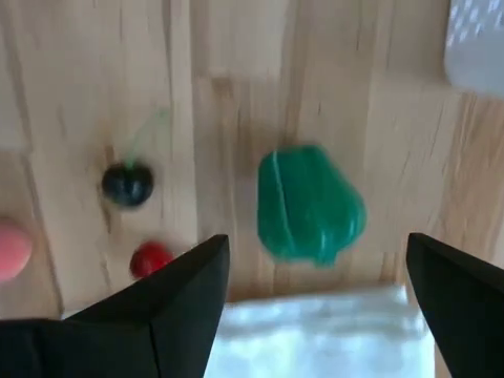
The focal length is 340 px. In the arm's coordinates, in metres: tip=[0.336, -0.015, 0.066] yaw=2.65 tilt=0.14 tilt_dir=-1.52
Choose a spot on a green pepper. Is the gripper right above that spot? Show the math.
Green pepper: at (309, 205)
Spot straight below the gripper: (321, 212)
Offset right in the image ≈ -0.005 m
Offset up in the image ≈ 0.002 m
Image right, in the arm's axes = (cos(yaw), sin(yaw)) = (cos(2.65), sin(2.65)) = (-0.882, 0.472)
Image up, in the arm's axes = (-sin(yaw), cos(yaw)) = (-0.472, -0.882)
Move = offset right · image right + offset up · image up = -0.005 · (-0.882, 0.472) + 0.002 · (-0.472, -0.882) = (0.003, -0.004) m
New position = tip + move = (0.336, -0.015) + (0.003, -0.004) = (0.339, -0.019) m
Distance to move = √(0.003² + (-0.004)²) = 0.005 m
Lined up (within 0.02 m)? 0.005 < 0.02, so yes
